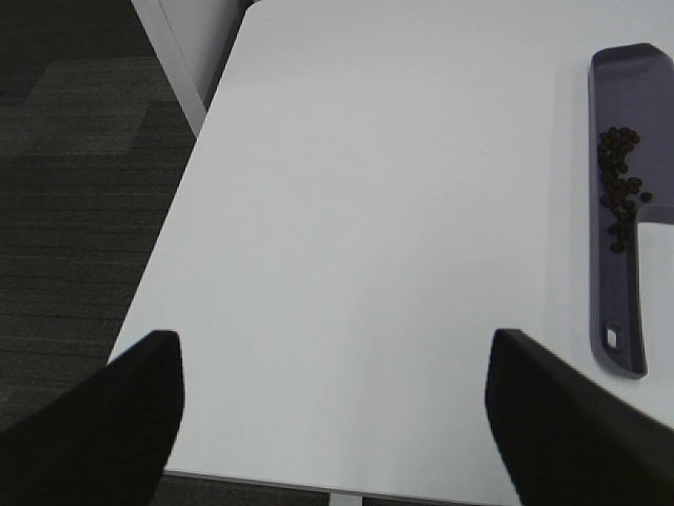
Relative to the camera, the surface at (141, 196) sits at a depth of 1.55 m.
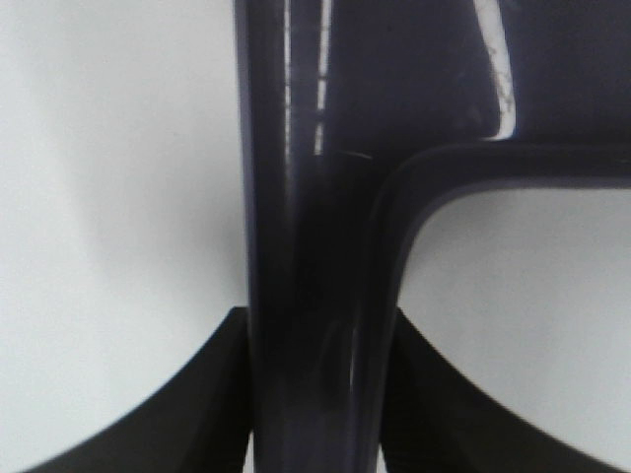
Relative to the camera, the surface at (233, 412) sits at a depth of 0.09 m.
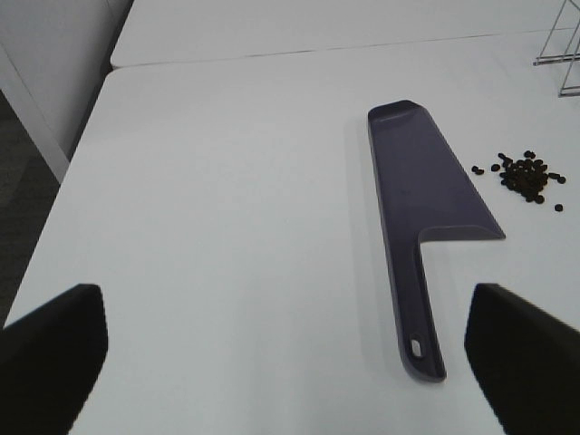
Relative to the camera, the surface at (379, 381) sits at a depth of 0.36 m.
